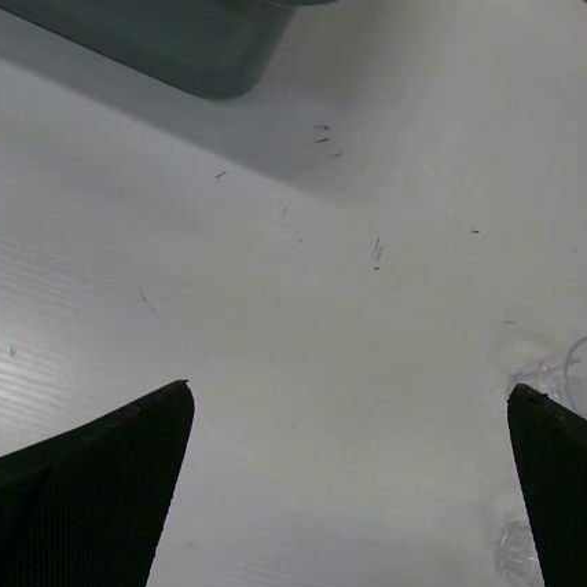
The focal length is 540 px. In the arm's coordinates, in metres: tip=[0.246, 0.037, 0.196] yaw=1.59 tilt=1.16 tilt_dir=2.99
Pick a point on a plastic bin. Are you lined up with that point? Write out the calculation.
Plastic bin: pixel (209, 48)
Going straight down, the gripper lands at: (242, 433)
Gap right in the picture ≈ -0.042 m
Gap up in the picture ≈ 0.206 m
Picture right, in the arm's axes = (cos(yaw), sin(yaw)) = (cos(1.59), sin(1.59)) = (-0.019, 1.000)
Picture up, in the arm's axes = (-sin(yaw), cos(yaw)) = (-1.000, -0.019)
Move = gap right × picture right + gap up × picture up = -0.042 × (-0.019, 1.000) + 0.206 × (-1.000, -0.019) = (-0.205, -0.046) m
Goal = tip + move = (0.246, 0.037) + (-0.205, -0.046) = (0.041, -0.009) m
Distance to move = √((-0.205)² + (-0.046)²) = 0.210 m
Lined up (within 0.02 m)? 0.210 ≥ 0.02, so no
